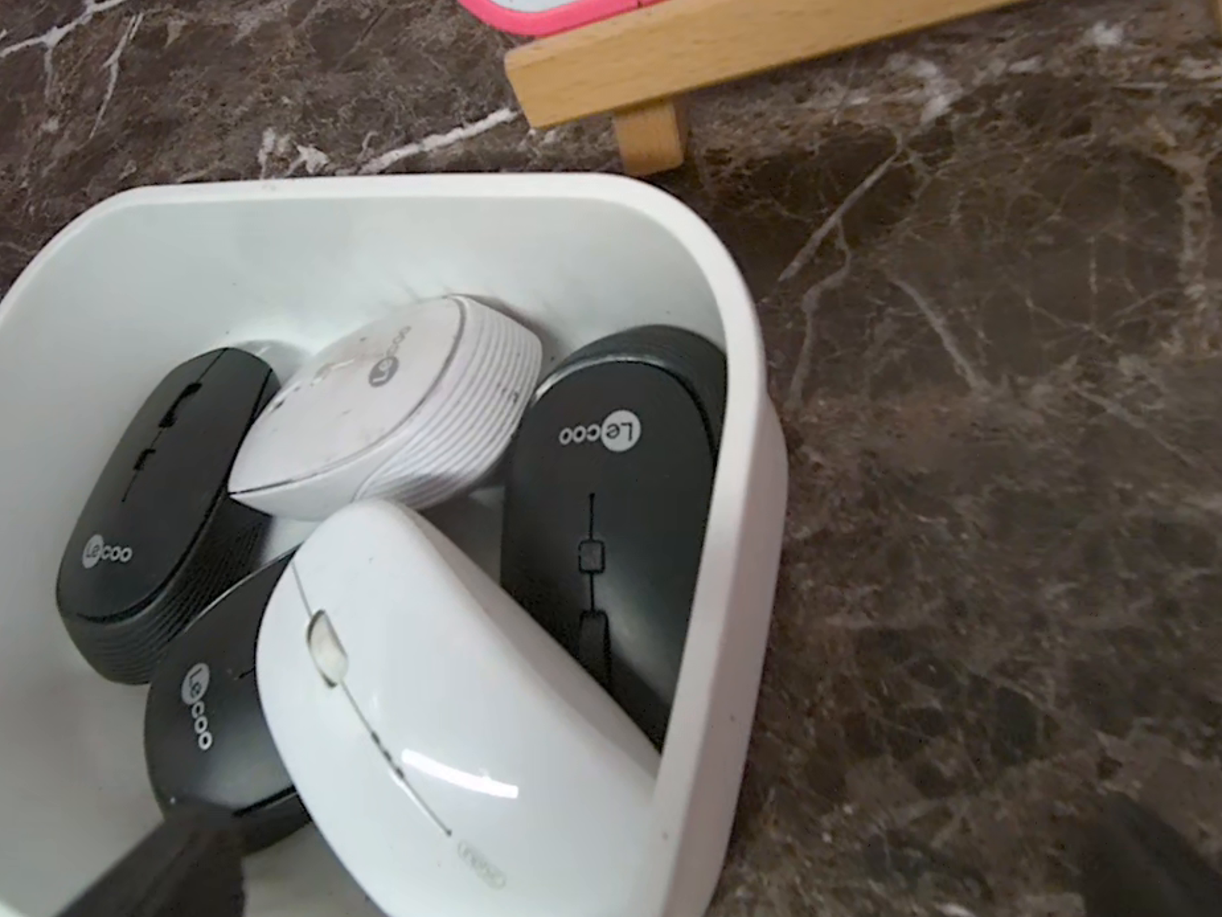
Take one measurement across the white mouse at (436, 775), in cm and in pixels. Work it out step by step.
Actual size ≈ 5.9 cm
Edge pixels: (348, 870), (559, 646)
Size in the image = sqrt((559 - 348)^2 + (870 - 646)^2) = 308 px
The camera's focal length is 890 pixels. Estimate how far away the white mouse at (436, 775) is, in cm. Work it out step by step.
Depth = focal length * actual size / size in the image = 890 * 5.9 / 308 = 17.0 cm
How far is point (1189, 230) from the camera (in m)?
0.202
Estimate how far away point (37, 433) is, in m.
0.273
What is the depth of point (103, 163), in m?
0.407
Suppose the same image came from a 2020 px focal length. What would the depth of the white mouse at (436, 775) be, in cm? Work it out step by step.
Depth = focal length * actual size / size in the image = 2020 * 5.9 / 308 = 38.7 cm
